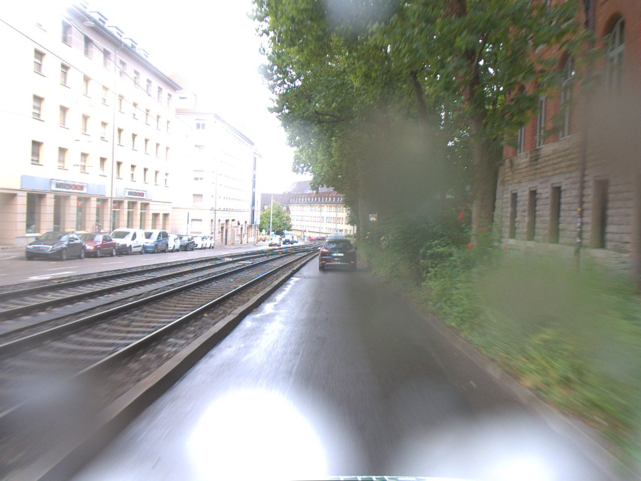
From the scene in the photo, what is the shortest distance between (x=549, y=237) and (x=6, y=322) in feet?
57.6

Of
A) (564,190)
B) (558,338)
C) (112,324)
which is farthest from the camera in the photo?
(564,190)

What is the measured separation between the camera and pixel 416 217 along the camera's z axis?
18.9 metres

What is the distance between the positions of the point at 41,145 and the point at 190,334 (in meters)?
36.7

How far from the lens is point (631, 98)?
1650 centimetres

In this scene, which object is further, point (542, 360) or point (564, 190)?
point (564, 190)

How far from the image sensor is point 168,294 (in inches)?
640

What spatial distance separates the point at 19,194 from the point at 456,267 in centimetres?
3427

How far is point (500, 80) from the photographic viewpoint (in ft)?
39.3

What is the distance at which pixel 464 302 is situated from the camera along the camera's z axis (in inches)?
401

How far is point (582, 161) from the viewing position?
19660 millimetres

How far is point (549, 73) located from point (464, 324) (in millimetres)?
4700

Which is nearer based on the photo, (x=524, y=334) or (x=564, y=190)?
(x=524, y=334)

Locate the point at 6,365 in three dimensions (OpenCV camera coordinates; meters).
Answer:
(-3.81, 1.45, 8.00)

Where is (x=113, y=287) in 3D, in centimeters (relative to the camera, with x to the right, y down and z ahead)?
(-631, 135, 1991)

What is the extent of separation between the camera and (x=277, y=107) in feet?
105

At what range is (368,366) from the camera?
26.1ft

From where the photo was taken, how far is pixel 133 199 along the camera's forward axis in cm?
6070

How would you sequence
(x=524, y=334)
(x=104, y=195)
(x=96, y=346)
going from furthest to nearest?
(x=104, y=195) > (x=96, y=346) > (x=524, y=334)

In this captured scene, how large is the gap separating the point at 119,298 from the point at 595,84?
1116 cm

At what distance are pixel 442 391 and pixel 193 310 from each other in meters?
8.86

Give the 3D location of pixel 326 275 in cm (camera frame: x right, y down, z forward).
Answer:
(25, 137, 2669)

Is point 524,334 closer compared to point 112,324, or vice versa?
point 524,334
